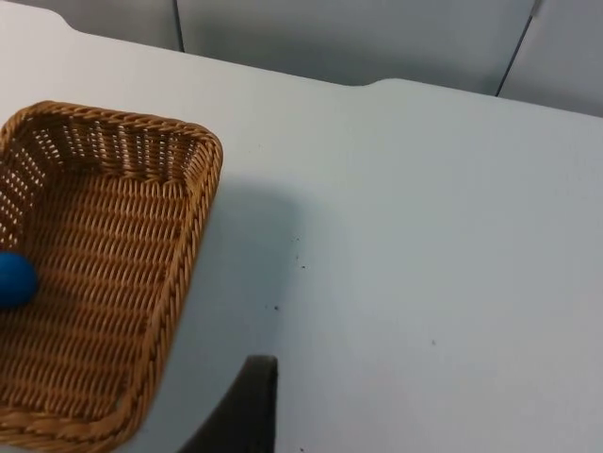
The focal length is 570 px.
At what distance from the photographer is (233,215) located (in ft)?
1.807

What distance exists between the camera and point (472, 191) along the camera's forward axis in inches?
23.68

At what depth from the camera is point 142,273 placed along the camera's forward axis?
491mm

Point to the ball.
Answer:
(14, 278)

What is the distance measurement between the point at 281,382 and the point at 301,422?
0.114ft

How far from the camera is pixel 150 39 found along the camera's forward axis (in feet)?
2.464

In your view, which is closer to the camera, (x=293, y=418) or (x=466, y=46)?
(x=293, y=418)

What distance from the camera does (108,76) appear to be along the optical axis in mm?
640

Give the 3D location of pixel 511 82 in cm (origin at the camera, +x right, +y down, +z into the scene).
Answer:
(25.5, -19.5, 70.2)

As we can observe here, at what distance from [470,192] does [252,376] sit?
1.757 ft

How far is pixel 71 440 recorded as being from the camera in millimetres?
357

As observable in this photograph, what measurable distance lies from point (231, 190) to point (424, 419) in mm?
277

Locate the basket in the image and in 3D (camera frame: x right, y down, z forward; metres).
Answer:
(189,235), at (-0.087, -0.006, 0.452)

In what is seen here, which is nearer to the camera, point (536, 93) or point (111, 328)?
point (111, 328)

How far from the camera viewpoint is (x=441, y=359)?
0.488 metres

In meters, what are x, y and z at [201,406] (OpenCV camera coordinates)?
(-0.077, 0.126, 0.445)

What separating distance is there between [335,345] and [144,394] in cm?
17.1

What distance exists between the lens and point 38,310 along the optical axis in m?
0.466

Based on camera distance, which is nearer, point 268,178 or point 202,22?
point 268,178
